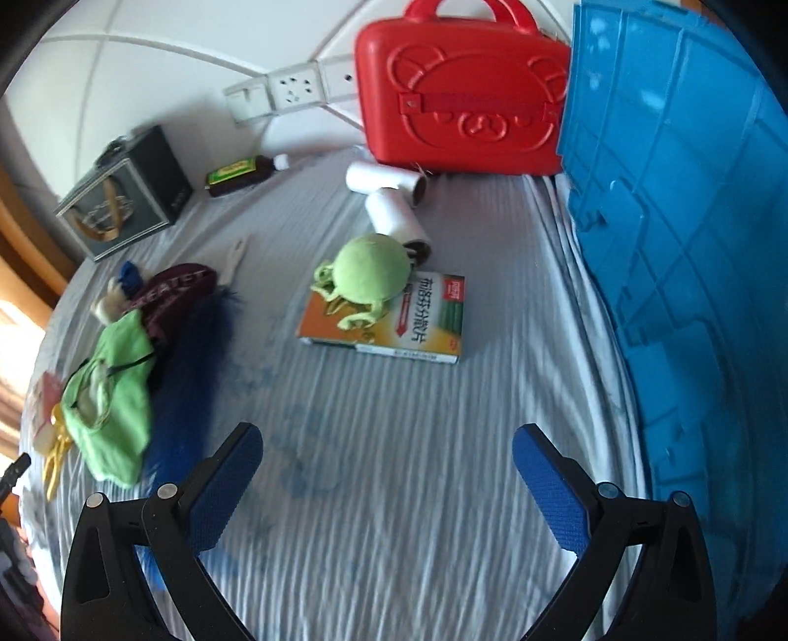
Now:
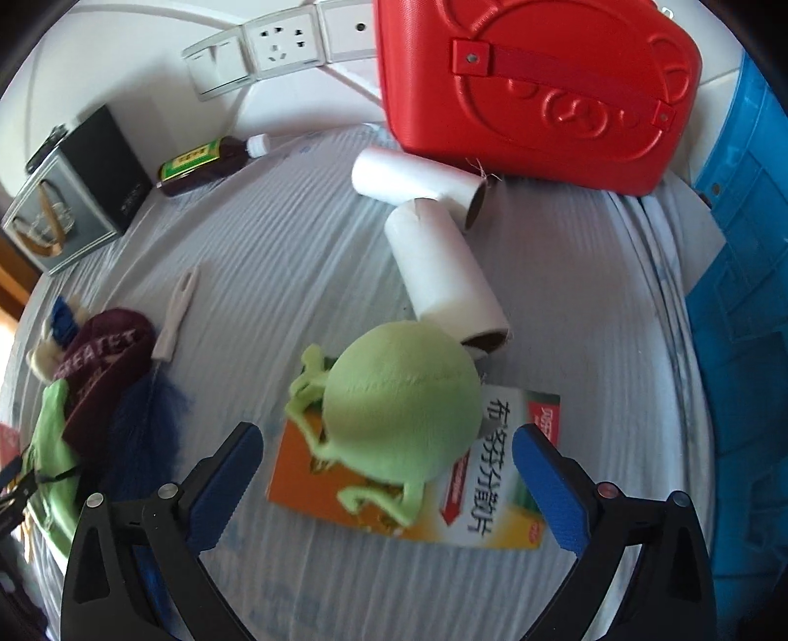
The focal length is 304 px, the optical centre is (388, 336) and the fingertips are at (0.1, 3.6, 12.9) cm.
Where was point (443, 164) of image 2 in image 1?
[401, 169]
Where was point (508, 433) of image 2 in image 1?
[432, 292]
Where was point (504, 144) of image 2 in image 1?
[437, 152]
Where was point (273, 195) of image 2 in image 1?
[295, 193]
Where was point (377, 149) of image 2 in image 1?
[362, 161]
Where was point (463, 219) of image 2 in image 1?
[411, 198]
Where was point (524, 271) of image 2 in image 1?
[451, 225]
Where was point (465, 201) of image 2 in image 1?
[411, 187]
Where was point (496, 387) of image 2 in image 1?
[424, 272]
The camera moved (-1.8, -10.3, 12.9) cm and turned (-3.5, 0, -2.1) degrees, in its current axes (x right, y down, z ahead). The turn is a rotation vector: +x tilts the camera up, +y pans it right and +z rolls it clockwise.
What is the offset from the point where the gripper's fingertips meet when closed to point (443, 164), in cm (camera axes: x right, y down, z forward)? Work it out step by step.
Same point in image 1: (401, 169)
Lens distortion: too large to triangulate
Depth by eye ≈ 19.3 cm
Right of the camera ≈ 4.0 cm
Down from the camera ≈ -12.4 cm
Offset = (right, down, depth) - fingertips = (4.0, -12.4, 19.3) - (0.1, 3.6, 12.9) = (3.9, -16.0, 6.4) cm
If I closed now, would that point be between the fingertips? no
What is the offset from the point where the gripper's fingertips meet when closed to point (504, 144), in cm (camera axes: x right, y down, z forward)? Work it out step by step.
Same point in image 1: (437, 152)
Lens distortion: too large to triangulate
Depth by eye ≈ 19.2 cm
Right of the camera ≈ 9.1 cm
Down from the camera ≈ -15.2 cm
Offset = (right, down, depth) - fingertips = (9.1, -15.2, 19.2) - (0.1, 3.6, 12.9) = (9.0, -18.8, 6.3) cm
If I closed now, would that point be between the fingertips? no
